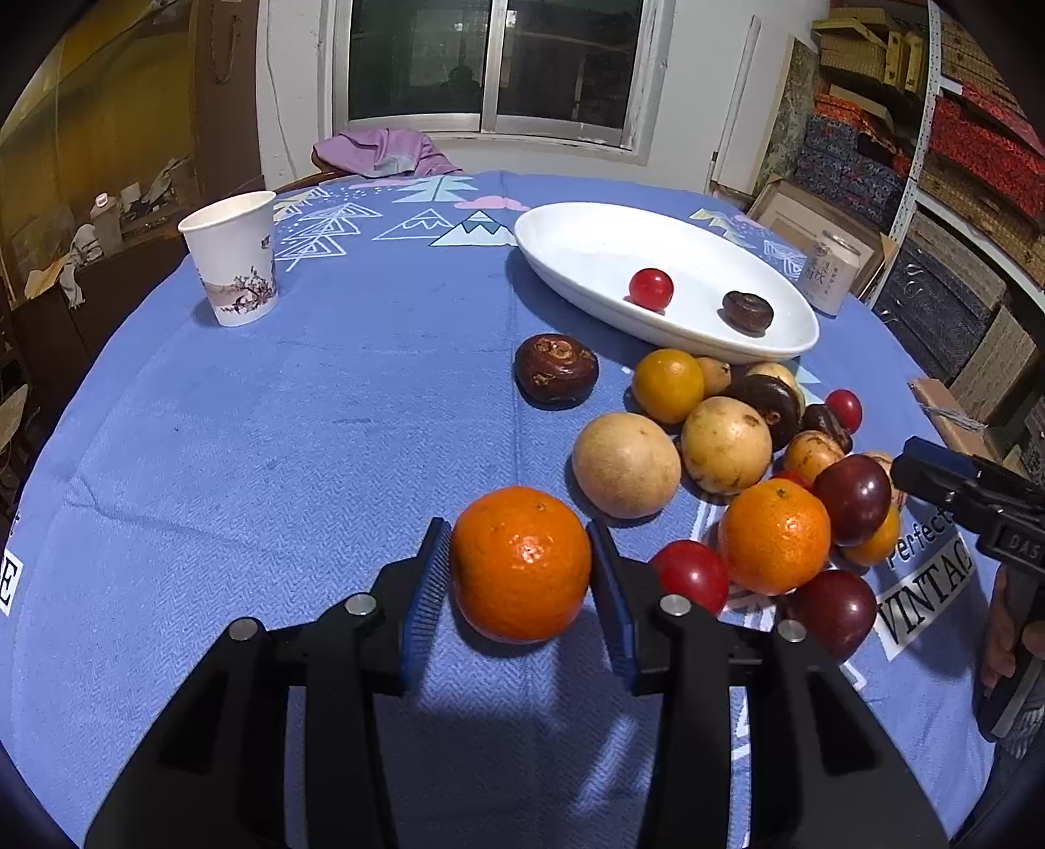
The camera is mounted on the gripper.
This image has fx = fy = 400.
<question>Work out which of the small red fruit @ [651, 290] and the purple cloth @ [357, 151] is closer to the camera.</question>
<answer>The small red fruit.</answer>
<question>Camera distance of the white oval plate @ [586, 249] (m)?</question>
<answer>About 0.329 metres.</answer>
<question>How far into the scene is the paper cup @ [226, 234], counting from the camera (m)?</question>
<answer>About 0.180 metres.</answer>
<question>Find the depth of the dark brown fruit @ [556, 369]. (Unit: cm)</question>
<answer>About 19.1 centimetres.</answer>
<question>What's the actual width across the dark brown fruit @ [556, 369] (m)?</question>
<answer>About 0.042 metres.</answer>
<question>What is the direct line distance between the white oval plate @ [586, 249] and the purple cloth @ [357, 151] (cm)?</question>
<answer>About 93.8 centimetres.</answer>
